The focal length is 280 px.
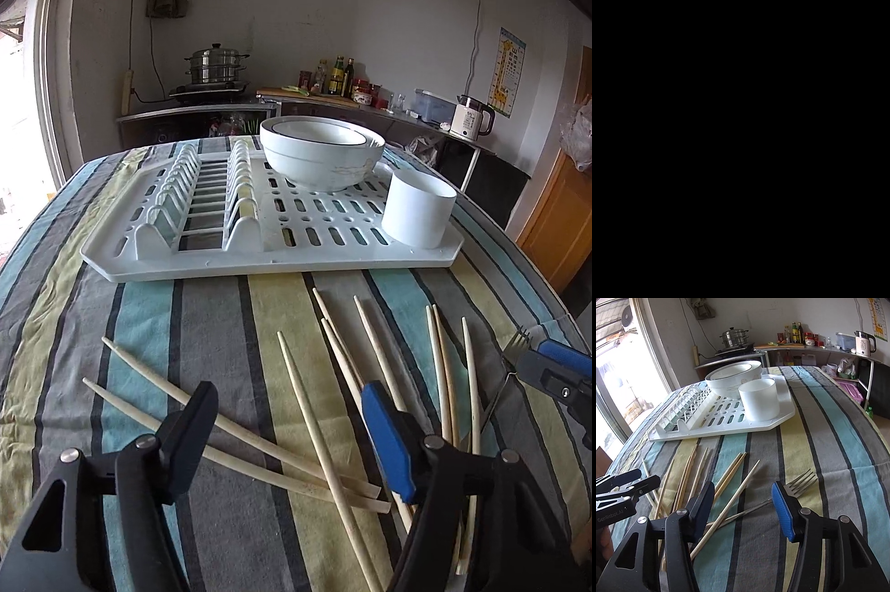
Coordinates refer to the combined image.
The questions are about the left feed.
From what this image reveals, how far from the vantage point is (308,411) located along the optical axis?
5.60 inches

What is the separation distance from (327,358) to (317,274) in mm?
77

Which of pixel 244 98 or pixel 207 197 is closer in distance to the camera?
pixel 207 197

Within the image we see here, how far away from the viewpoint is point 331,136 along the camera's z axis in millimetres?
339

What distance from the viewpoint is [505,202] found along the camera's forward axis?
1484 mm

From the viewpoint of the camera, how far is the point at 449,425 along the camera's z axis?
141mm

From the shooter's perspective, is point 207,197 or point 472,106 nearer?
point 207,197

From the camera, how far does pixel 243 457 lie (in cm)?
12.6

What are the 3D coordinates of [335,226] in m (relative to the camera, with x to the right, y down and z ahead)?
(0.039, -0.069, 0.272)

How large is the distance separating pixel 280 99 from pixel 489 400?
3.953 feet

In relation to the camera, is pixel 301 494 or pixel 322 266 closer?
pixel 301 494

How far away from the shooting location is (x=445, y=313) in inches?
8.47

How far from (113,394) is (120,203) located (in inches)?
9.30

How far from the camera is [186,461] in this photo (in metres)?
0.07

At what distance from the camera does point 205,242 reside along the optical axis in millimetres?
237

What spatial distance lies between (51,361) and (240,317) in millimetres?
151

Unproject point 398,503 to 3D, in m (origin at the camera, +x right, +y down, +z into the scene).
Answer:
(0.055, 0.108, 0.111)
